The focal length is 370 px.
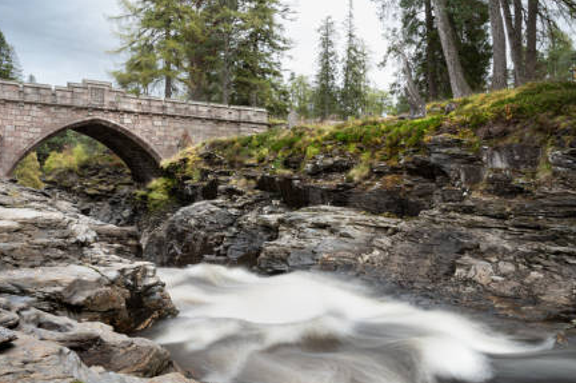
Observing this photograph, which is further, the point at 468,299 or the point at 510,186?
the point at 510,186

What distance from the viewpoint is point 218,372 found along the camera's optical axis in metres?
4.60

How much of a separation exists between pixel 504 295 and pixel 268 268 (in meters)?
5.01

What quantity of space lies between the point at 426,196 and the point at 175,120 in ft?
56.5

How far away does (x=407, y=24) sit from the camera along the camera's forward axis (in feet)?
57.7

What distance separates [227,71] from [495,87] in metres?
18.8

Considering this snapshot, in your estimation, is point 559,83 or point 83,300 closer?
point 83,300

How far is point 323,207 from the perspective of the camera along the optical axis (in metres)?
10.1

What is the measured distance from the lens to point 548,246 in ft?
20.3

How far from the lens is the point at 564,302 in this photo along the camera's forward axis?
17.8ft

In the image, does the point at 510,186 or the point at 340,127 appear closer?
the point at 510,186

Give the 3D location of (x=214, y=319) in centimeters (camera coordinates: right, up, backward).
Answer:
(-125, -214, -630)

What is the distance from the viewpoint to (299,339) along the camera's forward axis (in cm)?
555

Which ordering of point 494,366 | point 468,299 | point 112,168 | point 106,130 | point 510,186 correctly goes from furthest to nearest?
point 112,168
point 106,130
point 510,186
point 468,299
point 494,366

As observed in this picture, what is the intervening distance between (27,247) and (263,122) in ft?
63.2

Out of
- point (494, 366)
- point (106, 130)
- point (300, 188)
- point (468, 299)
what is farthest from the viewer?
point (106, 130)

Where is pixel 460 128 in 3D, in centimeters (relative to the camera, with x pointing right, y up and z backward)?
(417, 153, -909)

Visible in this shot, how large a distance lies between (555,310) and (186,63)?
2733cm

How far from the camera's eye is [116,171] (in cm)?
2586

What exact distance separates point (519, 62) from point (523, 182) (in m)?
6.95

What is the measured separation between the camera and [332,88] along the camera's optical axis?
3477cm

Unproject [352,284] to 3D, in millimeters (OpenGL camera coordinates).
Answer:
(1294, -1868, -7584)

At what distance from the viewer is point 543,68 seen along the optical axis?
17.6m
